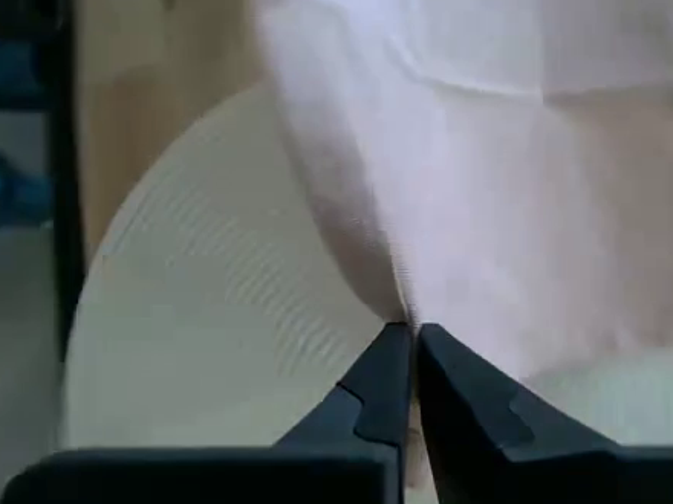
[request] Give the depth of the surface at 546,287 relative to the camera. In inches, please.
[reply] The range from the camera to the surface at 546,287 is 8.2 inches.
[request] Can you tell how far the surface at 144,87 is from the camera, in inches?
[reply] The surface at 144,87 appears at a camera distance of 10.4 inches.
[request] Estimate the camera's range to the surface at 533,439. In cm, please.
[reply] The distance between the lens and the surface at 533,439 is 5.8 centimeters.
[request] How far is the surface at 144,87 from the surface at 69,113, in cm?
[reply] The surface at 144,87 and the surface at 69,113 sit about 4.5 centimeters from each other.
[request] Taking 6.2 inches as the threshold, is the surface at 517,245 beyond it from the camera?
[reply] Yep.
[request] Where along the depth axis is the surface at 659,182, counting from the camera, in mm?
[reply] Along the camera's viewing axis, the surface at 659,182 is 207 millimeters out.
